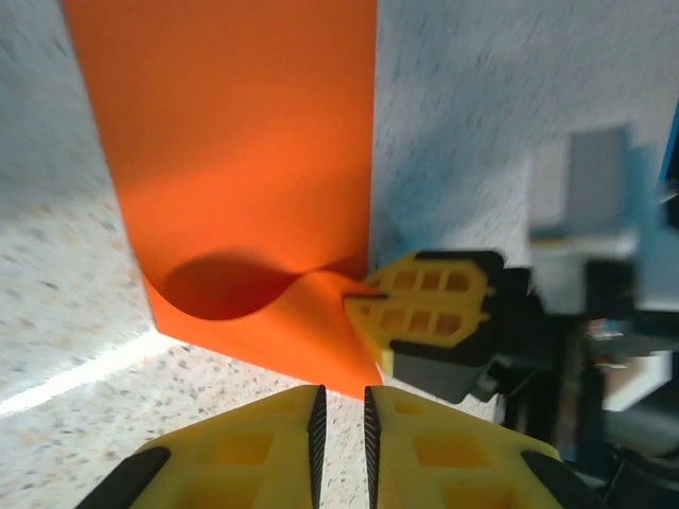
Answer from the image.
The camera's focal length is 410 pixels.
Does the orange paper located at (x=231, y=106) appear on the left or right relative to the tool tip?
Left
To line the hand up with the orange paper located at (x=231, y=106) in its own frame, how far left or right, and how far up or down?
Left: 0.039 m / up: 0.054 m
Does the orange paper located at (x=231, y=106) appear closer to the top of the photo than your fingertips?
Yes
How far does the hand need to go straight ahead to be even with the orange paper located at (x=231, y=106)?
0.076 m
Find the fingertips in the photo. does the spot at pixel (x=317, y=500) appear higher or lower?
Lower
